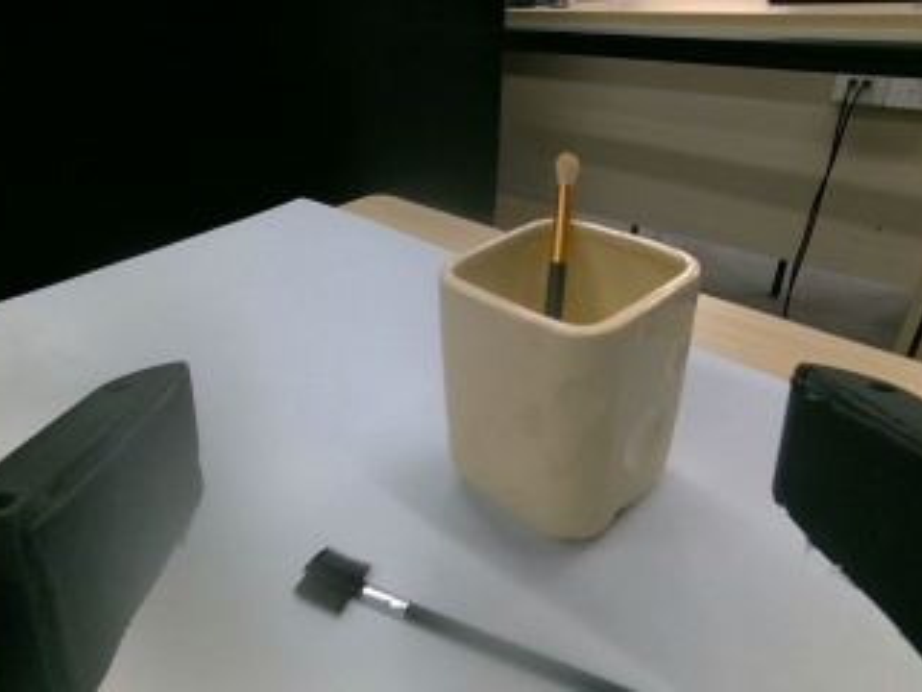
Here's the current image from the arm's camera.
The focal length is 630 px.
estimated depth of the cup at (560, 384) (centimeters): 21.7
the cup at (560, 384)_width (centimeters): 9.6
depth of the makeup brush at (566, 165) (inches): 10.7
